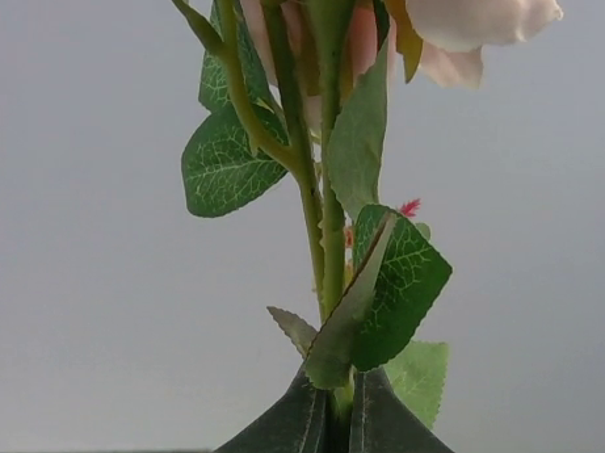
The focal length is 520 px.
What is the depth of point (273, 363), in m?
0.584
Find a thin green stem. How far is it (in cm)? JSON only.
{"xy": [277, 30], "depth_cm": 10.4}
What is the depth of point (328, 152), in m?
0.100
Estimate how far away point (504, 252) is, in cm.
54.3
